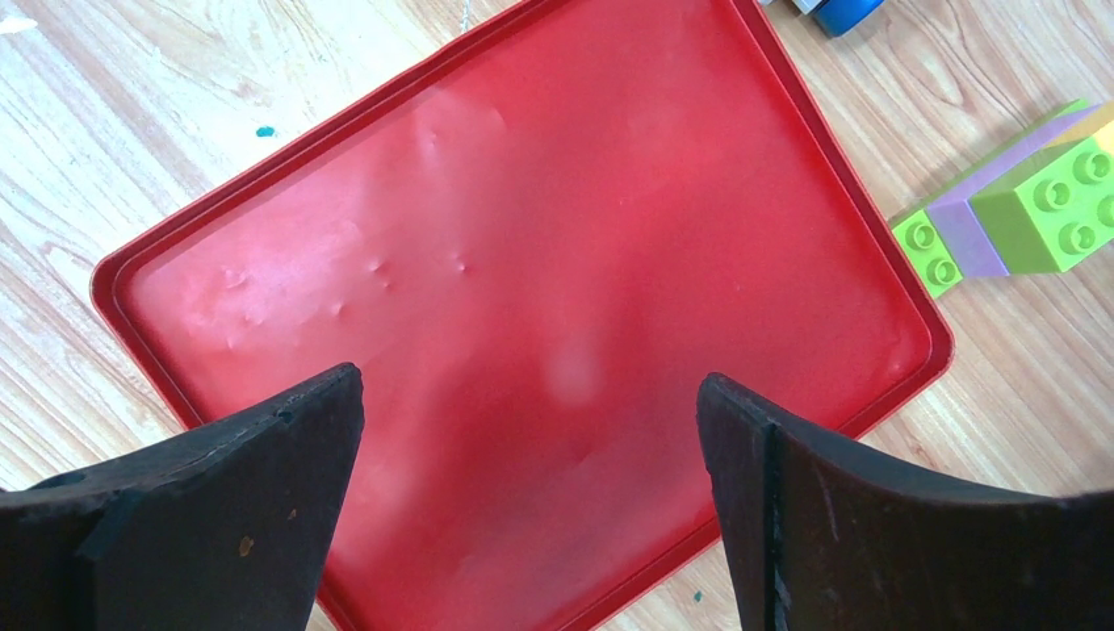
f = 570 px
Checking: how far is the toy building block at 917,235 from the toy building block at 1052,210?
4.2 cm
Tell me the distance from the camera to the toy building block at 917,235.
21.1 cm
